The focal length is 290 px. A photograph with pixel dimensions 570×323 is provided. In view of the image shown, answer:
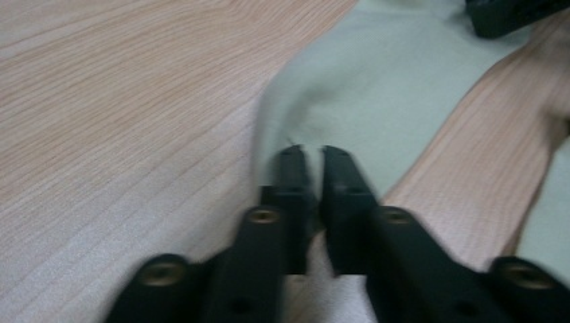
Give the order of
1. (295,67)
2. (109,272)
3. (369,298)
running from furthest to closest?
(295,67) > (109,272) > (369,298)

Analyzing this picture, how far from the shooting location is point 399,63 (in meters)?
0.138

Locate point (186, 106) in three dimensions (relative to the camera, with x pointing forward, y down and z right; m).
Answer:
(0.124, -0.023, -0.042)

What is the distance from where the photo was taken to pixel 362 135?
0.369ft

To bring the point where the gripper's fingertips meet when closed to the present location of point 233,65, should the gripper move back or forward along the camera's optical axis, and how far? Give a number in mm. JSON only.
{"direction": "forward", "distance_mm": 23}

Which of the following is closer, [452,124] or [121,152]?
[121,152]

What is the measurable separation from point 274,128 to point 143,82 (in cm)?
6.7

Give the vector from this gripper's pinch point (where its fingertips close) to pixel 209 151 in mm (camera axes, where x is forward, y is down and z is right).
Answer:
(4, -12, -40)

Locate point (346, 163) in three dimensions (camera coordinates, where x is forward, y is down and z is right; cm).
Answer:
(8.9, 0.1, 1.9)

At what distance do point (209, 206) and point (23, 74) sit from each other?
9.9 cm

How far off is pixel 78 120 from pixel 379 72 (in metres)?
0.129

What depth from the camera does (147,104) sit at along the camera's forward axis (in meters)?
0.123

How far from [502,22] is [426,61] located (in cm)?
4.6

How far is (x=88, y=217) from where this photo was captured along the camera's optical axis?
0.102m

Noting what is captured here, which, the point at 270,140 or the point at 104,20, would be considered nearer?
the point at 270,140

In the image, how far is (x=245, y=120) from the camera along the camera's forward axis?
125mm

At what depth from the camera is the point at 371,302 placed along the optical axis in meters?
0.071

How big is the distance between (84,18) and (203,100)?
2.93 inches

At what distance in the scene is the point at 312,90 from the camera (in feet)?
0.371

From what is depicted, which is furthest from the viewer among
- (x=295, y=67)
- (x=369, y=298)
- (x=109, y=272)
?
(x=295, y=67)

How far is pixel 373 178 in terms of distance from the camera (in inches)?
4.05

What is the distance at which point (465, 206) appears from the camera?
0.121 metres

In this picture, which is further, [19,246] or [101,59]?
[101,59]

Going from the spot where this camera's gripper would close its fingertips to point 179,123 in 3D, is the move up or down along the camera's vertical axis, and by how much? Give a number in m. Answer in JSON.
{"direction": "up", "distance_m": 0.023}

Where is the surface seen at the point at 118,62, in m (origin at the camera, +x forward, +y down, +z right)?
(0.130, -0.044, -0.074)

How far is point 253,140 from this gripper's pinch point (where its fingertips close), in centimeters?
2.7

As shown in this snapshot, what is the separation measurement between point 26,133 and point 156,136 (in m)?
0.048
